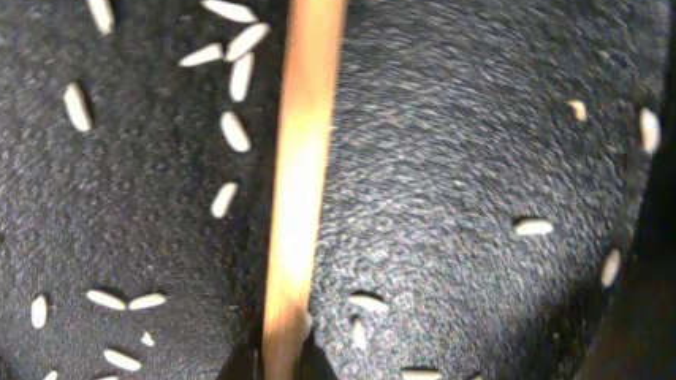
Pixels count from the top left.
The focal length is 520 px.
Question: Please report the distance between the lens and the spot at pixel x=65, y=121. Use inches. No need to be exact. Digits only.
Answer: 3

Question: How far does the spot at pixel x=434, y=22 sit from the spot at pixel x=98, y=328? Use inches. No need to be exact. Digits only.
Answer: 3

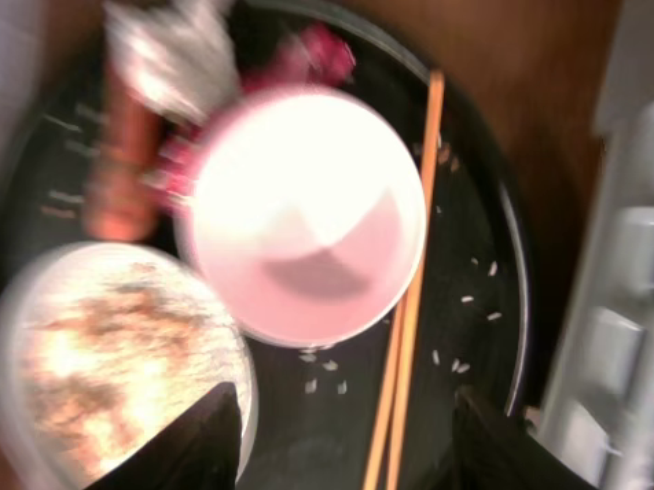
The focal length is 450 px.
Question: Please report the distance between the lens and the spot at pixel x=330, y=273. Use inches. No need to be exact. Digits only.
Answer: 10

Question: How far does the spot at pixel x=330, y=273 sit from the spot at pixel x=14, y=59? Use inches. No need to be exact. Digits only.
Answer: 11

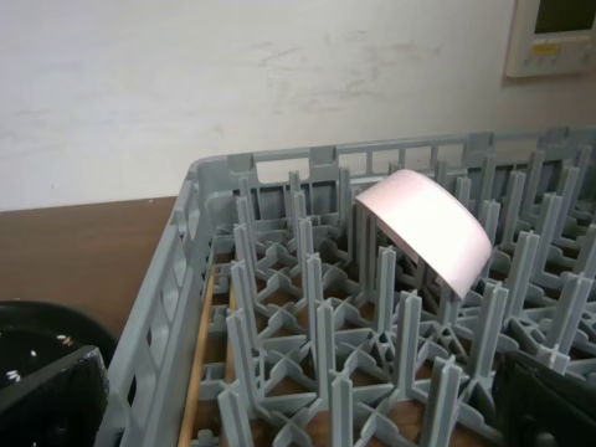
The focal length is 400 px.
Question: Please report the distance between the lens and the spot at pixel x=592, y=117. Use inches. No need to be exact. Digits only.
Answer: 25

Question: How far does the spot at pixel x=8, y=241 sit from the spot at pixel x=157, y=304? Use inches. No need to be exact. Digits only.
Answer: 16

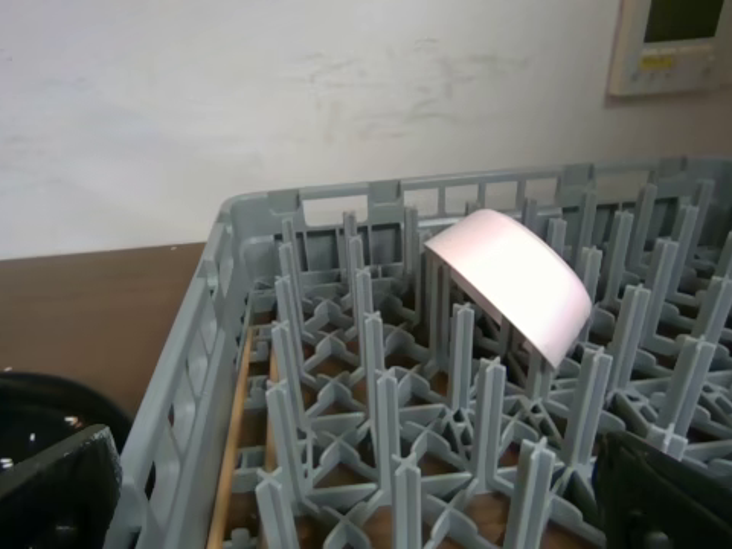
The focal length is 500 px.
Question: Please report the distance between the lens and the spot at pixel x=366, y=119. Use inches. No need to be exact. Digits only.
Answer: 23

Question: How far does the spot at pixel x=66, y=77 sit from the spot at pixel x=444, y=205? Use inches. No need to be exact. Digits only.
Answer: 17

